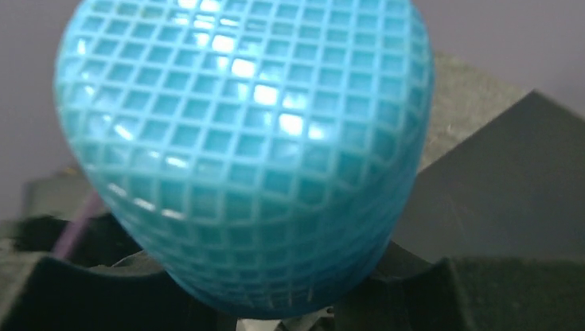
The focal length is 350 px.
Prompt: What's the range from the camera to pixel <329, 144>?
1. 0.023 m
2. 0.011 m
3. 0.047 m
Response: 3

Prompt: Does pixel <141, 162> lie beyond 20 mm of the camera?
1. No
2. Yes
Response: 2

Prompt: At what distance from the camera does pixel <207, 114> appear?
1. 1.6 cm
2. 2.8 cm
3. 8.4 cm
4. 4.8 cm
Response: 4

